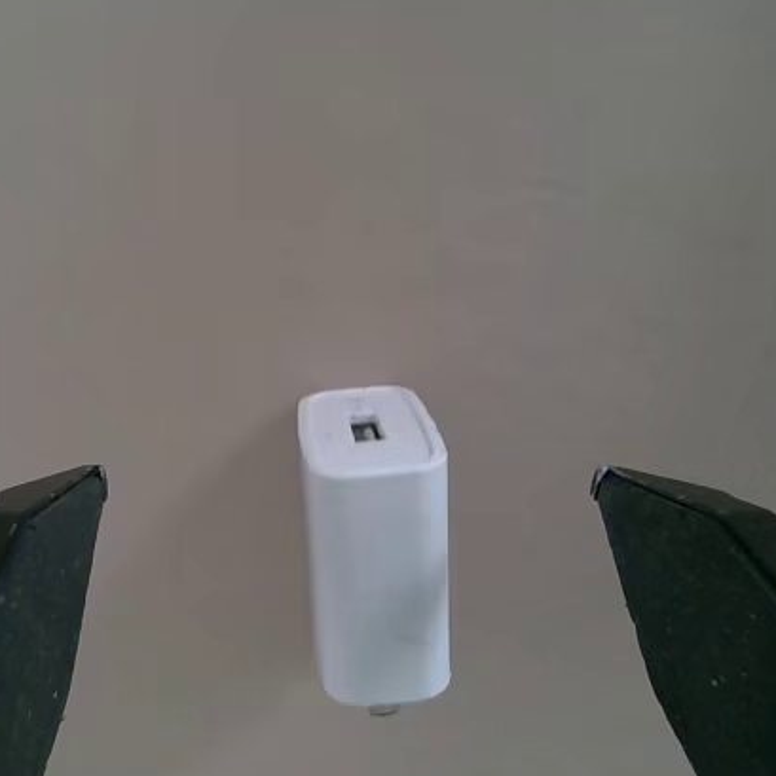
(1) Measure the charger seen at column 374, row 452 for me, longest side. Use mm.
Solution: 60 mm
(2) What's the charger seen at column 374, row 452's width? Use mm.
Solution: 22 mm
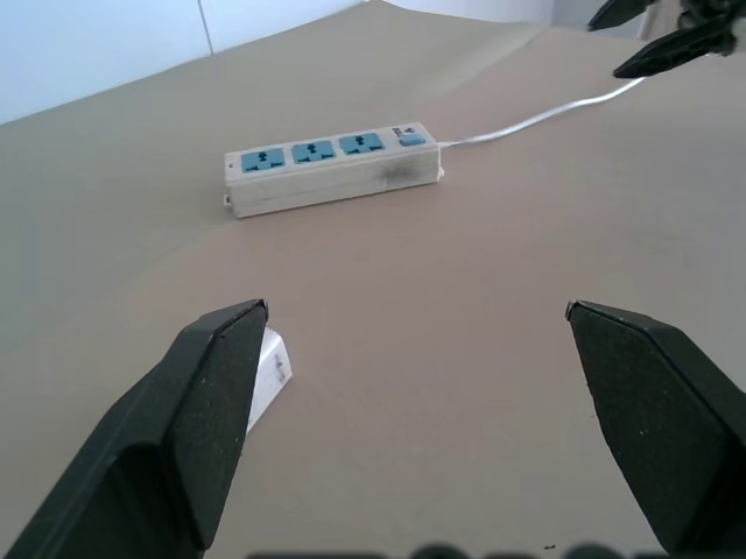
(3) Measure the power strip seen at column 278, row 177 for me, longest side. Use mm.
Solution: 170 mm
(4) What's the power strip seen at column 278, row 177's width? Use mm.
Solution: 53 mm
